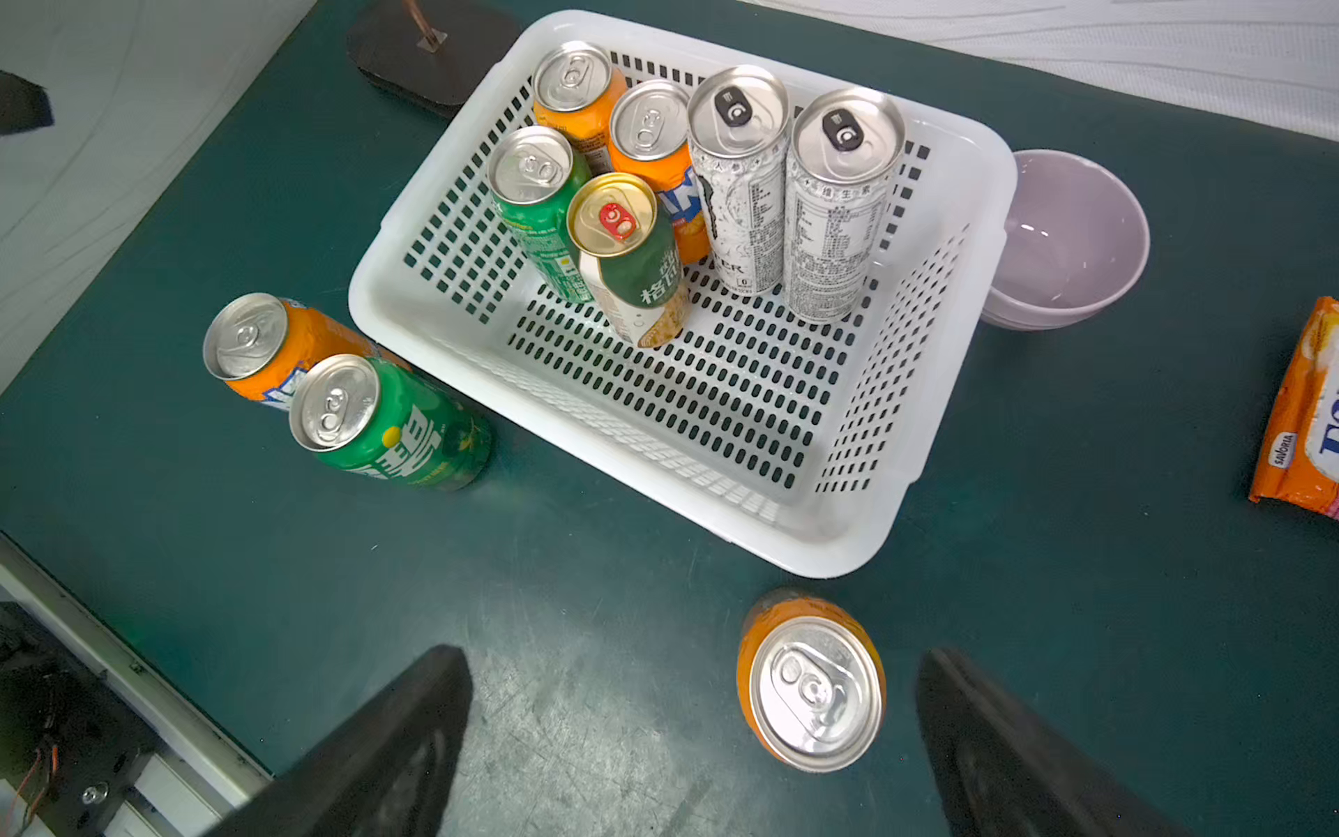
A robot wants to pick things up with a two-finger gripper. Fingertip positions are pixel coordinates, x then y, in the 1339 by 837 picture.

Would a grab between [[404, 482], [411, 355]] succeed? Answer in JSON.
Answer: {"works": false, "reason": "blocked"}

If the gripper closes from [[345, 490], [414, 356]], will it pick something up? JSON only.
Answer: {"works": true}

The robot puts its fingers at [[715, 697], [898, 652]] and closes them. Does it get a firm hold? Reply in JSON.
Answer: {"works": true}

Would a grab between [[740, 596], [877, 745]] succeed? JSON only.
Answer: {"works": true}

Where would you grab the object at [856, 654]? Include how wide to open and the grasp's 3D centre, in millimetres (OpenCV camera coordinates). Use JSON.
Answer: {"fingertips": [[730, 726], [874, 613]], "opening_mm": 85, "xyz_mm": [58, 116, 225]}

